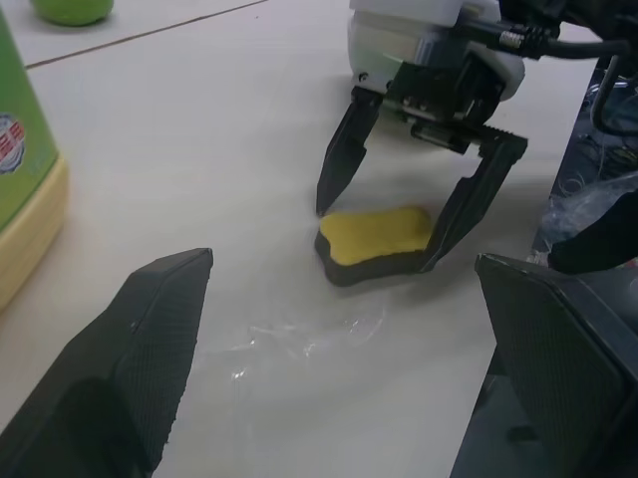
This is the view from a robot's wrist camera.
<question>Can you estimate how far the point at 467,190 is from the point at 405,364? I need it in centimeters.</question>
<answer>The distance is about 8.9 centimeters.</answer>
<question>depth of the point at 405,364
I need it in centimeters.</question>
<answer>Roughly 18.2 centimeters.</answer>
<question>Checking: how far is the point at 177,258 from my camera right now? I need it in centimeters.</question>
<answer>8.7 centimeters.</answer>
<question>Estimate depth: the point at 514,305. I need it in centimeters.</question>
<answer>Looks like 8.3 centimeters.</answer>
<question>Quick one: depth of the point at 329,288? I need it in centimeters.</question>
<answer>20.5 centimeters.</answer>
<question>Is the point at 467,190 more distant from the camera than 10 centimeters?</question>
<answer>yes</answer>
